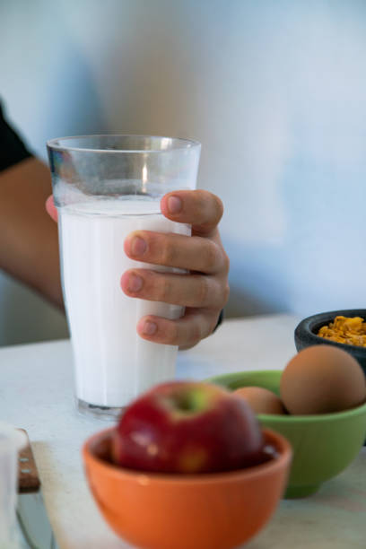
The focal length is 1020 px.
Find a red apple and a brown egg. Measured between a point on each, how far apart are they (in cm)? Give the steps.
Red apple: at (187, 430), depth ≈ 43.2 cm
Brown egg: at (261, 400), depth ≈ 52.4 cm
Gap across the image ≈ 3.8 cm
Depth gap = 52.4 − 43.2 = 9.2 cm
Total distance = √(gap across the image² + depth gap²) = √(3.8² + 9.2²) = 10.0 cm
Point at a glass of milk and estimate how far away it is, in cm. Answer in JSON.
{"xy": [100, 261], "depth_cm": 61.6}
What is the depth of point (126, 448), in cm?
44.2
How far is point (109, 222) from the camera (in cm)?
60.8
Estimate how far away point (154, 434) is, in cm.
43.5
